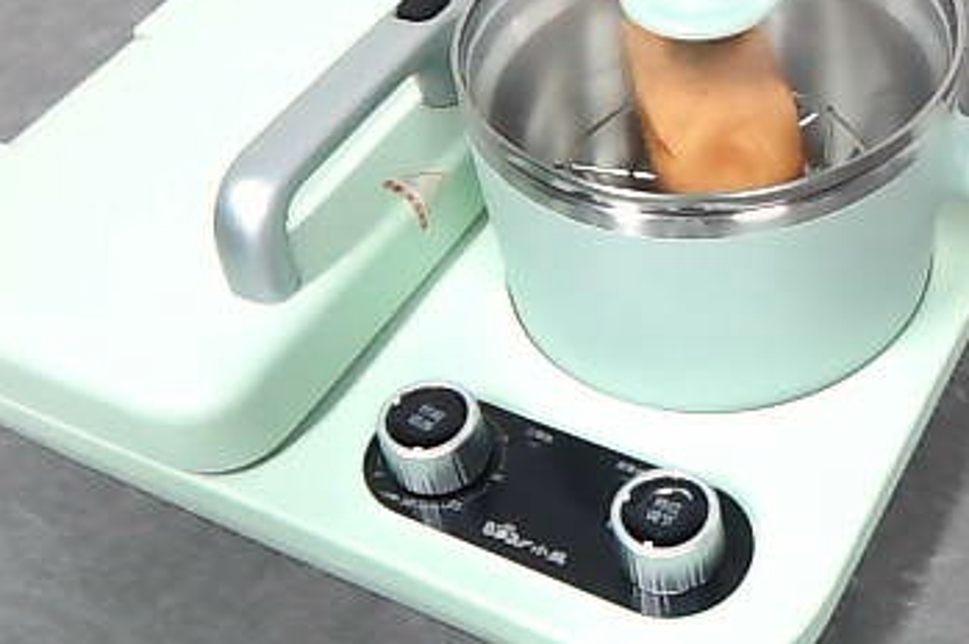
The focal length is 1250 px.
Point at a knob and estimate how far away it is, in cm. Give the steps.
Position in the image: (434, 439)
Edge pixels: (411, 389), (457, 490)
Size in the image = √((457 - 411)² + (490 - 389)²) = 111 px
Physical size ≈ 3.6 cm
Depth = focal length × physical size / size in the image = 1250 × 3.6 / 111 = 40.5 cm
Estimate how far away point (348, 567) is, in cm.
40.3
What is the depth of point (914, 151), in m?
0.363
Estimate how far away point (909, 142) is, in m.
0.358
